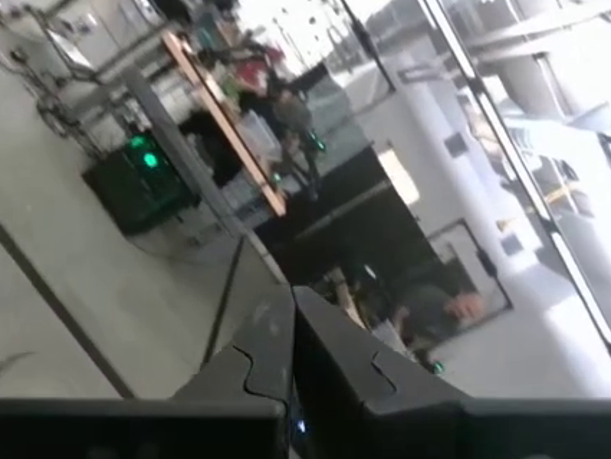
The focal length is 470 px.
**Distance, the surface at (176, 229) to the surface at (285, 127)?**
1.06 m

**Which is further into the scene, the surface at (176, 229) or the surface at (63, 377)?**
the surface at (176, 229)

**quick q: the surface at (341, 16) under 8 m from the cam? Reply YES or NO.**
YES

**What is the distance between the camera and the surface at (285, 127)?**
3.21 m

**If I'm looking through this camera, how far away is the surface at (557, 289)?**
3.98 m

